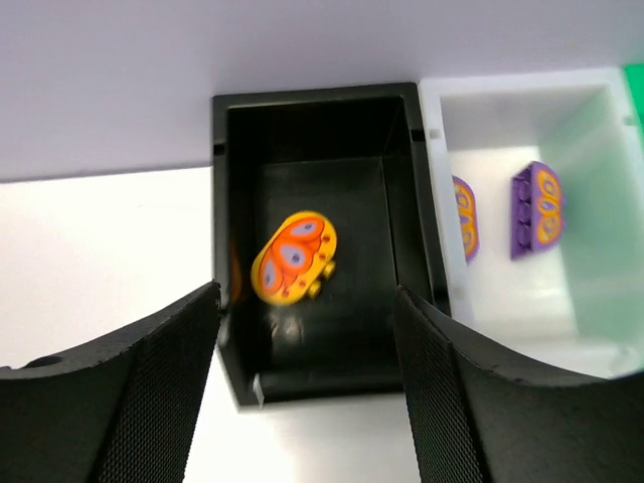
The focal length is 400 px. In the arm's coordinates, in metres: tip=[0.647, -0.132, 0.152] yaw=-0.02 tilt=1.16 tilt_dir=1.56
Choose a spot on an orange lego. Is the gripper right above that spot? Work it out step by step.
Orange lego: at (293, 257)
Going straight down, the gripper lands at: (314, 320)
Gap right in the image ~ -0.013 m
Gap up in the image ~ 0.037 m
Image right, in the arm's axes = (cos(yaw), sin(yaw)) = (cos(-0.02), sin(-0.02)) = (1.000, -0.020)
Image up, in the arm's axes = (-sin(yaw), cos(yaw)) = (0.020, 1.000)
Move = gap right * image right + gap up * image up = -0.013 * (1.000, -0.020) + 0.037 * (0.020, 1.000) = (-0.012, 0.037) m
New position = tip + move = (0.647, -0.132) + (-0.012, 0.037) = (0.635, -0.095) m
Length of the move = sqrt((-0.012)**2 + 0.037**2) = 0.039 m
Lined up (within 0.02 m)? 0.039 >= 0.02, so no
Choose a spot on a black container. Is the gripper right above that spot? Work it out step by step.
Black container: at (317, 101)
Going straight down, the gripper lands at: (314, 320)
Gap right in the image ~ 0.002 m
Gap up in the image ~ 0.118 m
Image right, in the arm's axes = (cos(yaw), sin(yaw)) = (cos(-0.02), sin(-0.02)) = (1.000, -0.020)
Image up, in the arm's axes = (-sin(yaw), cos(yaw)) = (0.020, 1.000)
Move = gap right * image right + gap up * image up = 0.002 * (1.000, -0.020) + 0.118 * (0.020, 1.000) = (0.004, 0.118) m
New position = tip + move = (0.647, -0.132) + (0.004, 0.118) = (0.651, -0.014) m
Length of the move = sqrt(0.004**2 + 0.118**2) = 0.118 m
Lined up (within 0.02 m)? 0.118 >= 0.02, so no
